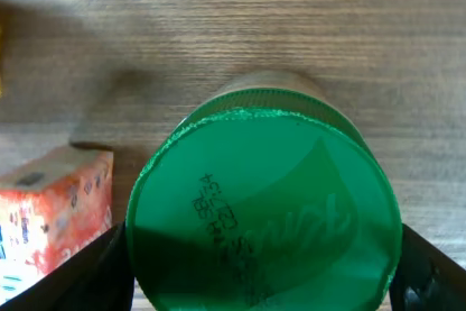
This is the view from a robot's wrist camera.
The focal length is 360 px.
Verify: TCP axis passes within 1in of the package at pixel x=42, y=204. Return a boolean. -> false
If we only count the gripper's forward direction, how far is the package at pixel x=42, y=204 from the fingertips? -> 1.0in
